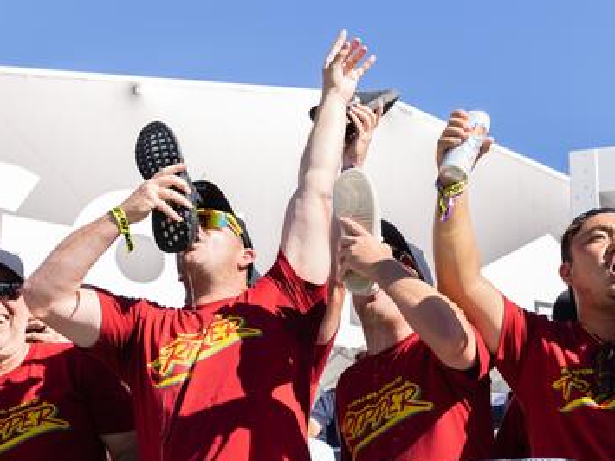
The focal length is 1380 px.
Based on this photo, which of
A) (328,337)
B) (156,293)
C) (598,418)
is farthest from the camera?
(156,293)

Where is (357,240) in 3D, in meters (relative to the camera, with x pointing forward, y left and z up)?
(3.80, -0.14, -0.03)

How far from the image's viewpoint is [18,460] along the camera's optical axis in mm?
4206

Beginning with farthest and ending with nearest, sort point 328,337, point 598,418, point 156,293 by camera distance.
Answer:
point 156,293 > point 328,337 > point 598,418

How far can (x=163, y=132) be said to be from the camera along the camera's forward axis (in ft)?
14.1

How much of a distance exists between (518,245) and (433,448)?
20.5 ft

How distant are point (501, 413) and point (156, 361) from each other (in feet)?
4.57

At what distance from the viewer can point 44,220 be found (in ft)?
28.3

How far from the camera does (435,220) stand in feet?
12.3

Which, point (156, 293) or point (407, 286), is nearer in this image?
point (407, 286)

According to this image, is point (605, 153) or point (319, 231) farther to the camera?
point (605, 153)

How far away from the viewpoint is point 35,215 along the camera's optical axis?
8622 mm

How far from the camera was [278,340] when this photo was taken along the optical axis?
3953mm

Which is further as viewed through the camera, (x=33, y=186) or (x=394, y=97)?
(x=33, y=186)

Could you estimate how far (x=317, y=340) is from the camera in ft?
13.4

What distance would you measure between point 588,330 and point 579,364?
19 centimetres

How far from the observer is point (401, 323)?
4104 millimetres

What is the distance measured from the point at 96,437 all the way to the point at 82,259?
2.22 ft

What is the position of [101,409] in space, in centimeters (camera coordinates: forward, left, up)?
(434, 64, -56)

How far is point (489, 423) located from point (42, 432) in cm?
137

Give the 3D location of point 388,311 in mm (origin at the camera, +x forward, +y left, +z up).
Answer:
(4126, -244, -241)

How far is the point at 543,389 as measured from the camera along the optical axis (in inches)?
139

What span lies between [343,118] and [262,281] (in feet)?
1.95
